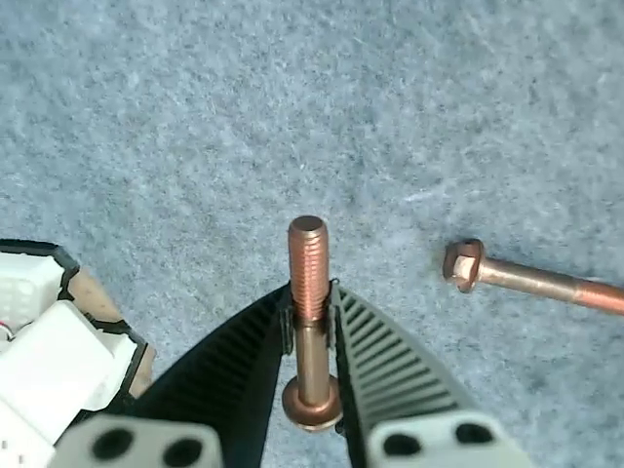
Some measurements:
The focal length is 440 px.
The distance between the camera and the copper bolt at [307, 253] comes out to 110 millimetres.
A string stretched from pixel [208, 345] to the copper bolt at [307, 253] would measure 32 millimetres.
Of pixel [100, 334] and pixel [208, 345], the one sitting further away is pixel [100, 334].
The estimated depth of pixel [365, 294] from the camera is 193 millimetres.
Pixel [526, 165] has a depth from the camera of 152 millimetres.
Taking depth into account, pixel [500, 285] and pixel [365, 294] are 55 millimetres apart.
Going straight from pixel [604, 311] to pixel [100, 334] covers 236 millimetres.
